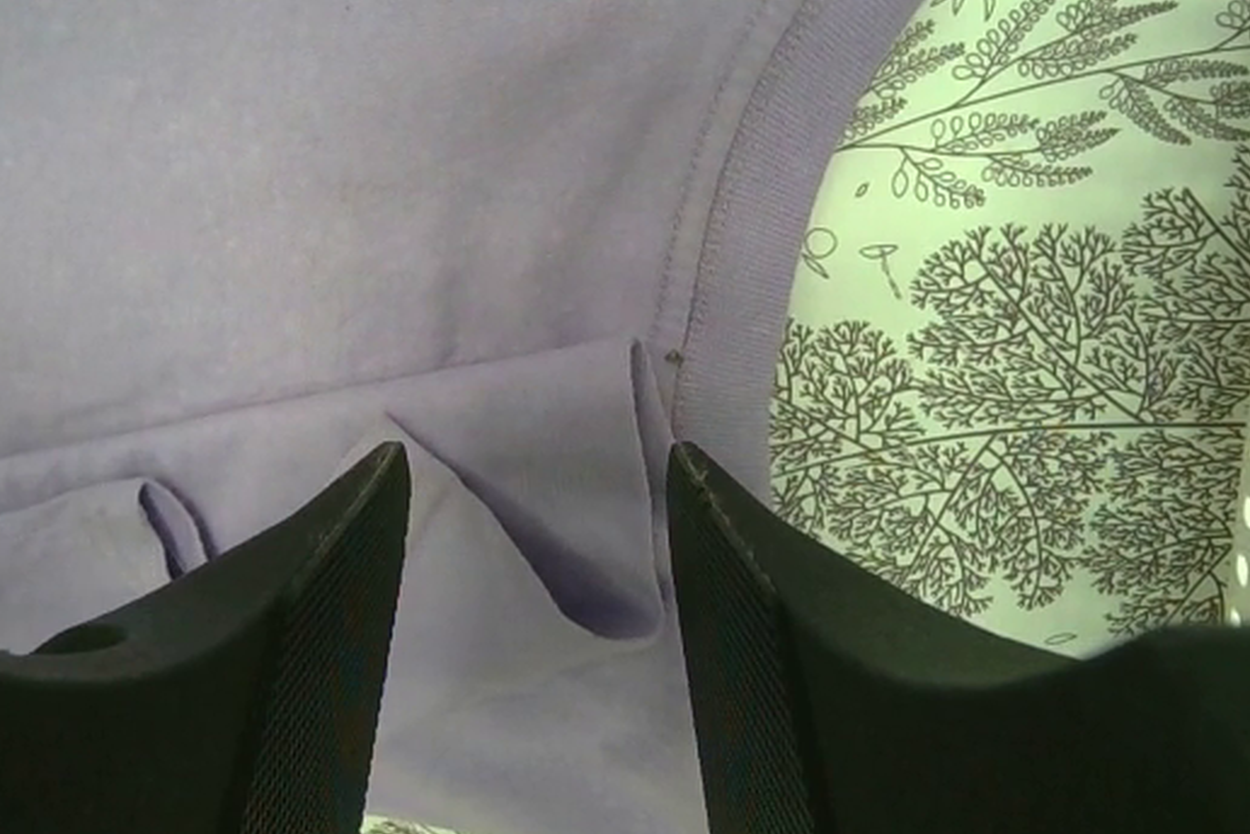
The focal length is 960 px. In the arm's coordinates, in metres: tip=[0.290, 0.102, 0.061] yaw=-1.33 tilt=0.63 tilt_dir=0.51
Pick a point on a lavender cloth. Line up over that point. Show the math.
Lavender cloth: pixel (255, 115)
Going straight down, the gripper lands at: (577, 386)
Gap right in the picture ≈ -0.068 m
Gap up in the picture ≈ 0.052 m
Picture right, in the arm's axes = (cos(yaw), sin(yaw)) = (cos(-1.33), sin(-1.33)) = (0.238, -0.971)
Picture up, in the arm's axes = (-sin(yaw), cos(yaw)) = (0.971, 0.238)
Move = gap right × picture right + gap up × picture up = -0.068 × (0.238, -0.971) + 0.052 × (0.971, 0.238) = (0.034, 0.078) m
Target = tip + move = (0.290, 0.102) + (0.034, 0.078) = (0.324, 0.180) m
Distance to move = √(0.034² + 0.078²) = 0.085 m
Already lined up (within 0.02 m)? 0.085 ≥ 0.02, so no
